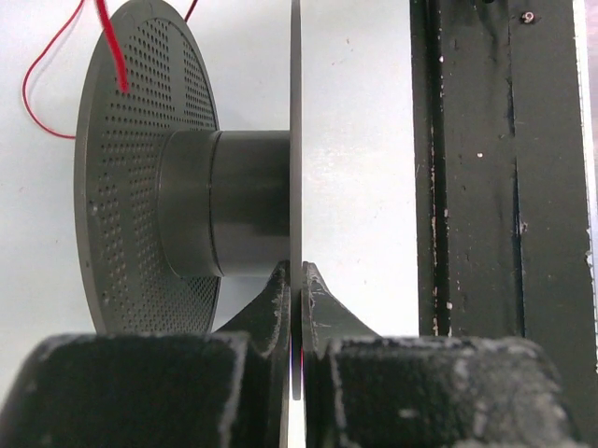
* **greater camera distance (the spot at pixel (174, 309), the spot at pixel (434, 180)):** The spot at pixel (434, 180).
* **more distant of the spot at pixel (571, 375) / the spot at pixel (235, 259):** The spot at pixel (571, 375).
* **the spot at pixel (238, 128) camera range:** 316 mm.
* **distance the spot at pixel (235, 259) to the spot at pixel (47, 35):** 302 mm.
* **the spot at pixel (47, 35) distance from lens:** 322 mm.
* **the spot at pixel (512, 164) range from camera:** 309 mm.
